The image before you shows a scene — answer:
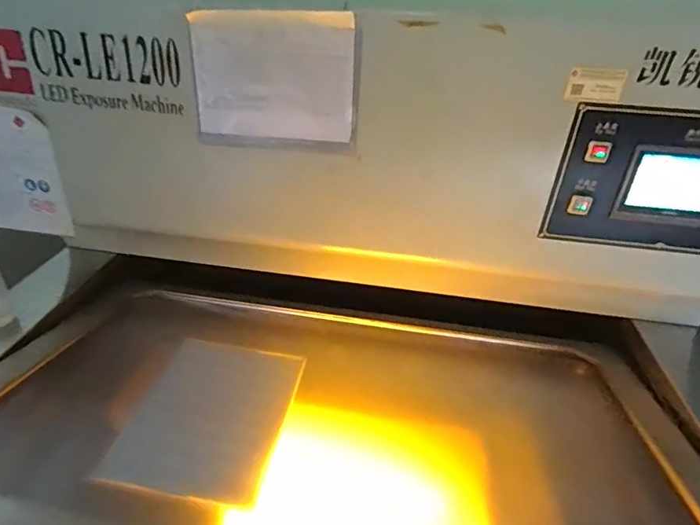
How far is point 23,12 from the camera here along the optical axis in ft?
2.77

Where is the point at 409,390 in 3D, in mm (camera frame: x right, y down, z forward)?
(165, 357, 1328)

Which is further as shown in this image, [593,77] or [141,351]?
[141,351]

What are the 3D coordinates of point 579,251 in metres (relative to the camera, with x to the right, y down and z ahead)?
(0.470, -0.023, 0.995)

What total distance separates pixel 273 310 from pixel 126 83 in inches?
27.38

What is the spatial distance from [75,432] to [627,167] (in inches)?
47.97

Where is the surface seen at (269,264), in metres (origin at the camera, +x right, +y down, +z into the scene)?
(-0.209, 0.005, 1.201)

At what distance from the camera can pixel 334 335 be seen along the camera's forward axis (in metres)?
1.34

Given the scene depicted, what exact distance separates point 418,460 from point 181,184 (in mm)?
946

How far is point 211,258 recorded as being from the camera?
120.1cm

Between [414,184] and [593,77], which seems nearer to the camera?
[593,77]

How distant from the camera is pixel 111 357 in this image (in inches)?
42.40

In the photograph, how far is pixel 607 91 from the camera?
0.78 metres

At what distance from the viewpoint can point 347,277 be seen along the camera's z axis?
1.19 metres

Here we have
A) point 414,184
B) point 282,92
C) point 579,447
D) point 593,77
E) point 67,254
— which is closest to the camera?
point 593,77

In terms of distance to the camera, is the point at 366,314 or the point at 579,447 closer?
the point at 579,447

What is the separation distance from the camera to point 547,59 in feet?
2.83

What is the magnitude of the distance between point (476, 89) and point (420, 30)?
162 mm

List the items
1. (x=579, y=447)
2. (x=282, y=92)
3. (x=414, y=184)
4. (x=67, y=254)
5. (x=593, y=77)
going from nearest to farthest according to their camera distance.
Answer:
(x=593, y=77) → (x=282, y=92) → (x=414, y=184) → (x=579, y=447) → (x=67, y=254)

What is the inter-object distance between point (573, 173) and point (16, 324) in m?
1.19

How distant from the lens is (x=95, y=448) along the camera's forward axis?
1.03m

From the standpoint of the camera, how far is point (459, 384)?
4.224 ft

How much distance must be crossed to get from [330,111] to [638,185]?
1.826ft
